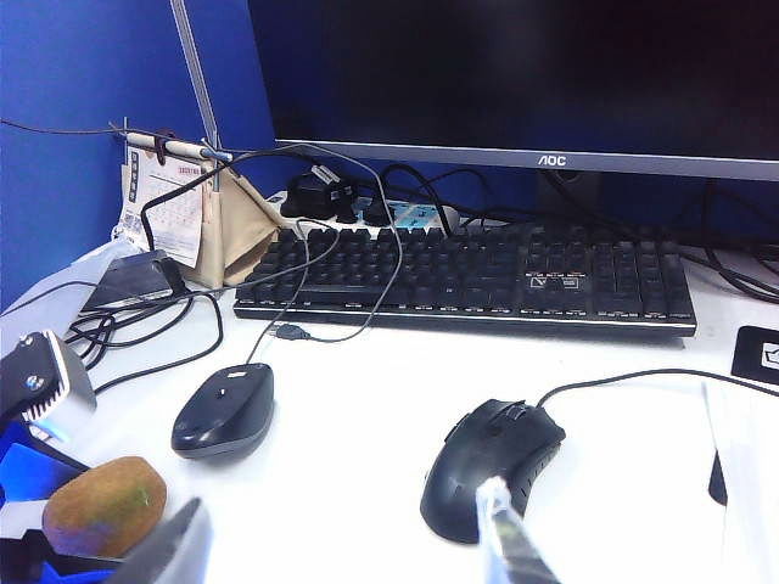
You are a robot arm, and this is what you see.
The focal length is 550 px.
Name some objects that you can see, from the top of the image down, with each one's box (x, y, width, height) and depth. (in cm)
black computer monitor: [250, 0, 529, 181]; 42.3 cm
black power adapter: [280, 165, 77, 59]; 68.1 cm
white power strip: [267, 191, 193, 45]; 69.1 cm
black keyboard: [234, 225, 462, 111]; 52.5 cm
black computer mouse: [172, 364, 102, 95]; 39.6 cm
black computer mouse: [420, 399, 145, 145]; 36.1 cm

